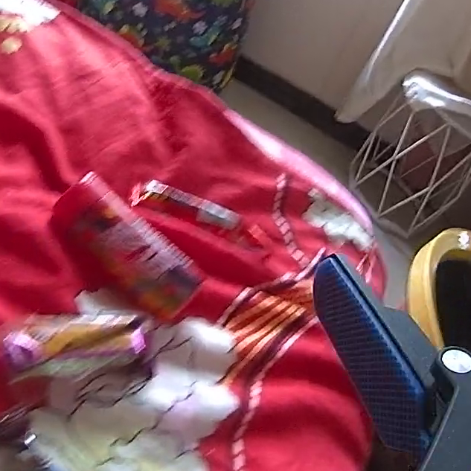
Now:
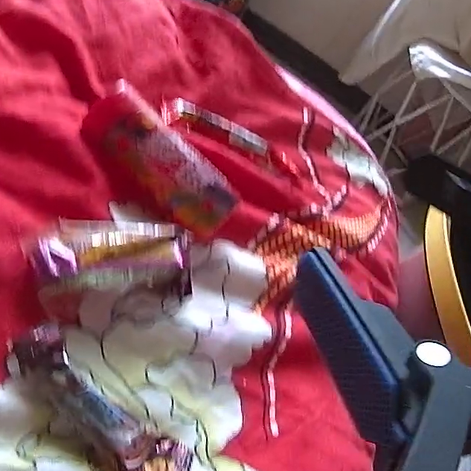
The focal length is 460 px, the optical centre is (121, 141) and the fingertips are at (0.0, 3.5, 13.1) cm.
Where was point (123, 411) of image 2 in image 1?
out of view
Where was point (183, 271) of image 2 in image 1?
[144, 355]
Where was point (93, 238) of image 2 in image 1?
[55, 330]
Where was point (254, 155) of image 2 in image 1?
[223, 230]
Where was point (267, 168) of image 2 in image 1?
[237, 242]
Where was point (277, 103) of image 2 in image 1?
[250, 172]
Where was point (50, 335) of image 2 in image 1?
[18, 418]
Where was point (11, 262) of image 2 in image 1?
out of view
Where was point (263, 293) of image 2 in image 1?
[232, 366]
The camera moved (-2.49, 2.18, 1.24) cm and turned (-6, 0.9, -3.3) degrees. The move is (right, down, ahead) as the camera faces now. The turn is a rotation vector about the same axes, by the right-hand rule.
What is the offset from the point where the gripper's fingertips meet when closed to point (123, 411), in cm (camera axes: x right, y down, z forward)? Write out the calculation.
Same point in image 1: out of view, so can't triangulate
Depth by eye ≈ 14.4 cm
Right of the camera ≈ 0.1 cm
Down from the camera ≈ 9.7 cm
From the fingertips = (right, down, depth) - fingertips = (0.1, 9.7, 14.4) - (0.0, 3.5, 13.1) = (0.1, 6.2, 1.3) cm
Between the fingers? no
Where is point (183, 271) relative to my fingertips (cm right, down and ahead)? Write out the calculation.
Same point in image 1: (144, 355)
Lens distortion: significant, but it mostly cancels in the depth
With the camera's turn undone = (144, 355) rotated by (6, -0.9, 3.3) degrees = (125, 300)
Disparity in x = 125 - 183 = -58 px
Pixels from centre = 125 - 121 = 4 px
Depth = (focal length * move right - pixels from centre * move ahead) / disparity = (460 * (-2.49) - 4 * 1.24) / (-58) = (-1145.4 - 4.96) / (-58) = -1150.36 / (-58) = 19.8 cm
Right of the camera ≈ 2.8 cm
Down from the camera ≈ 5.8 cm
From the fingertips = (right, down, depth) - fingertips = (2.8, 5.8, 19.8) - (0.0, 3.5, 13.1) = (2.8, 2.3, 6.7) cm
Between the fingers? no
